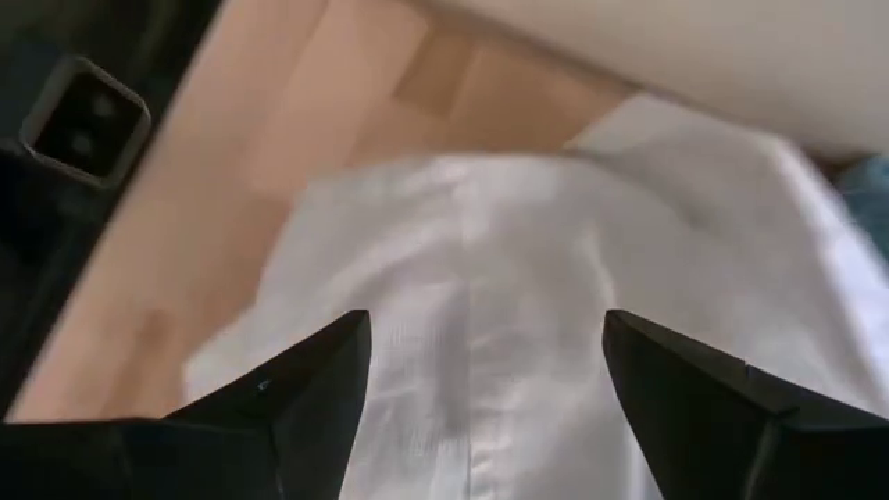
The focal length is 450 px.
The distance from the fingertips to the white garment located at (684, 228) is 15.2 centimetres.
